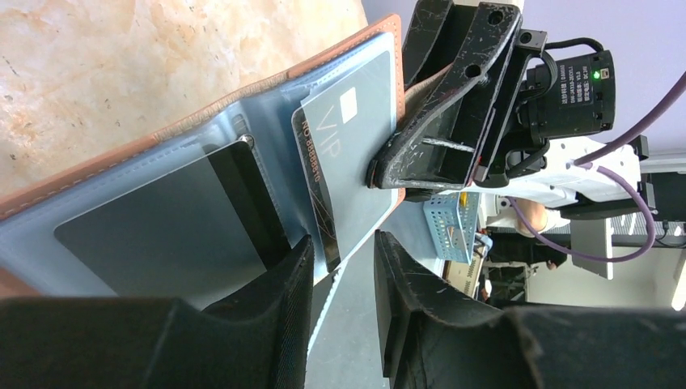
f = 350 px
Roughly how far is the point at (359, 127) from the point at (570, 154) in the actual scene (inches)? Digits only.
12.6
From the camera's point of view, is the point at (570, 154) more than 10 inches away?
yes
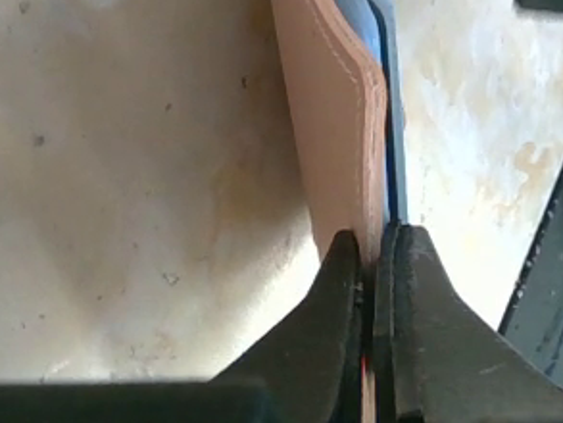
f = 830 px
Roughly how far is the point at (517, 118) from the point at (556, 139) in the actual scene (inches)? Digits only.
2.3
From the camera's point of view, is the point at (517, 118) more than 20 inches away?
no
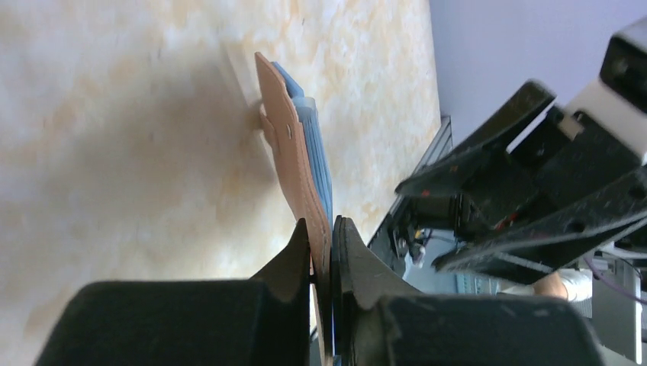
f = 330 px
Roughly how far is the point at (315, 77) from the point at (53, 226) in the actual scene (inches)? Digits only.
8.9
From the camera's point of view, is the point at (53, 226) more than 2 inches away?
yes
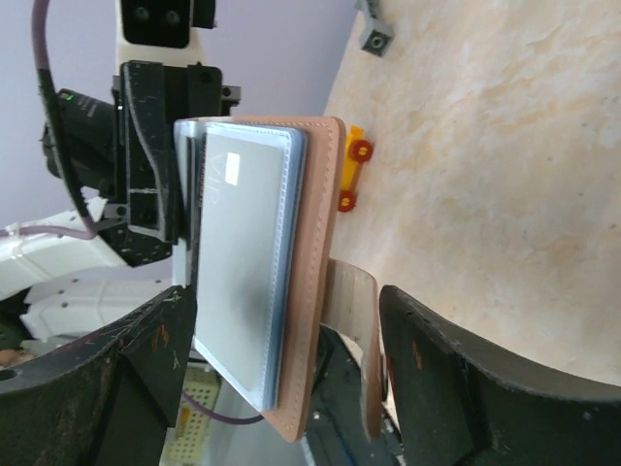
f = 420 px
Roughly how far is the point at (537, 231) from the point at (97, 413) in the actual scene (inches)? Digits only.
10.3
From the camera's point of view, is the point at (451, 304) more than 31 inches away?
no
